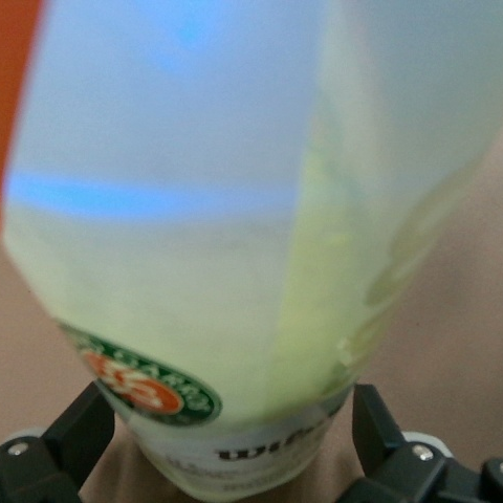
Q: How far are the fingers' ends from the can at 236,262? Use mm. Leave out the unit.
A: 114
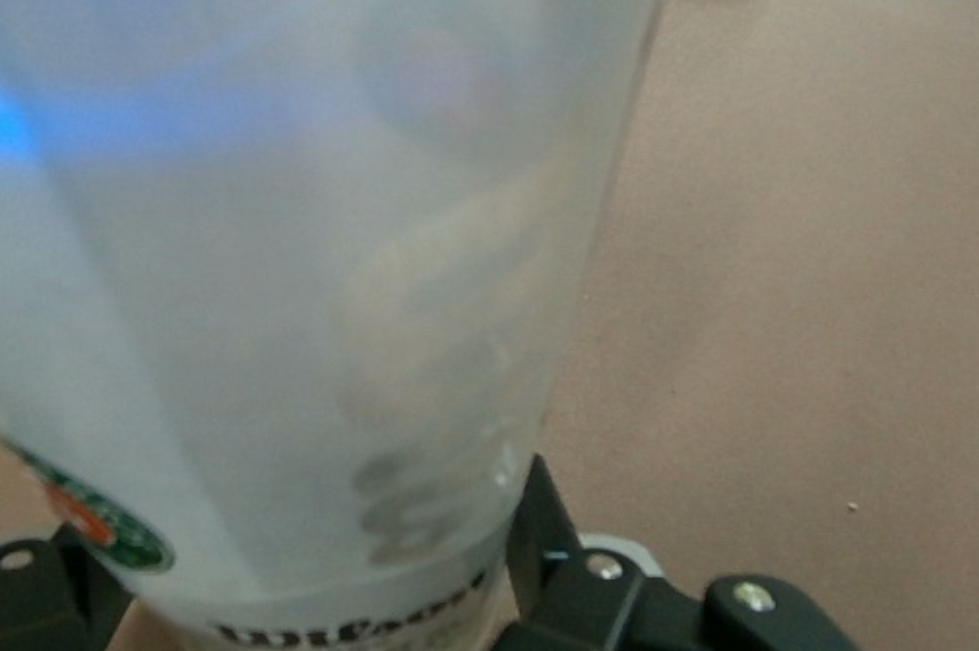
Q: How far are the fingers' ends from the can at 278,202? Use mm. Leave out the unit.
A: 125
